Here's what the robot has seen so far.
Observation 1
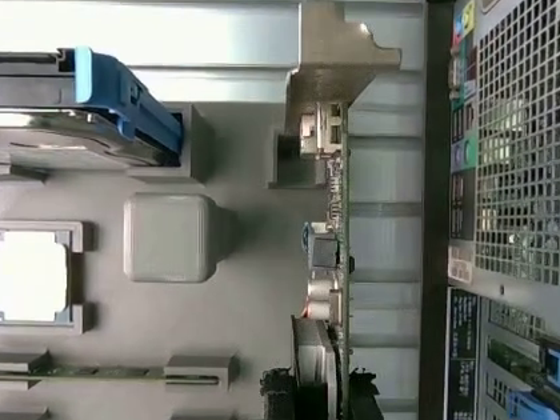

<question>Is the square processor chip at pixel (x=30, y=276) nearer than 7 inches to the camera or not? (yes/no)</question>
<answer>no</answer>
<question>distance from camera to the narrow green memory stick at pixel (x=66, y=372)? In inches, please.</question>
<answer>~11.8 inches</answer>
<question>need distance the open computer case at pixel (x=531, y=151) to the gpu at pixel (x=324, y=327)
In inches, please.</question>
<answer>~4.5 inches</answer>
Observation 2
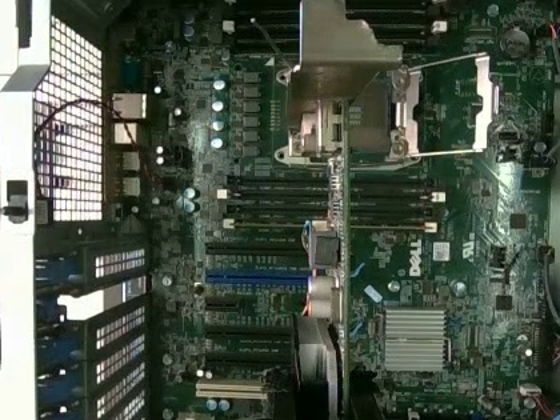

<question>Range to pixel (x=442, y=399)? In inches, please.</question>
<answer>~14.5 inches</answer>
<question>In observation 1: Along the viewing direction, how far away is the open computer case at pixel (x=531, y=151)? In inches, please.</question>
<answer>~7.9 inches</answer>
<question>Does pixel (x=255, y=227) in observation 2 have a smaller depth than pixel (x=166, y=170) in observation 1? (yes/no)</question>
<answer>no</answer>
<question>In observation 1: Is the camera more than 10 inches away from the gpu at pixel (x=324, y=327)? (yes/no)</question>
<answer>no</answer>
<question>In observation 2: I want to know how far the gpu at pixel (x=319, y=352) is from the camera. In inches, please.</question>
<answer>~5.5 inches</answer>
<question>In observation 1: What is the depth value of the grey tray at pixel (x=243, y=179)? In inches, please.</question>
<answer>~12.3 inches</answer>
